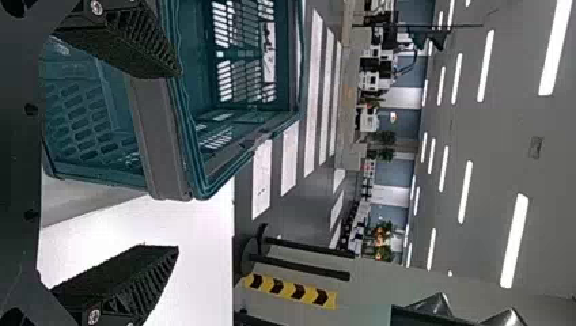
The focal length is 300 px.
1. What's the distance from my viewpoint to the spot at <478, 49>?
It's about 19.5 feet away.
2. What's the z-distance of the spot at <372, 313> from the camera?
It's 7.4 feet away.
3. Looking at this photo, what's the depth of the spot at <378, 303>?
Close to 7.6 feet.
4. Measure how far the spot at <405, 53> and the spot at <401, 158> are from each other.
I'd say 14.9 feet.
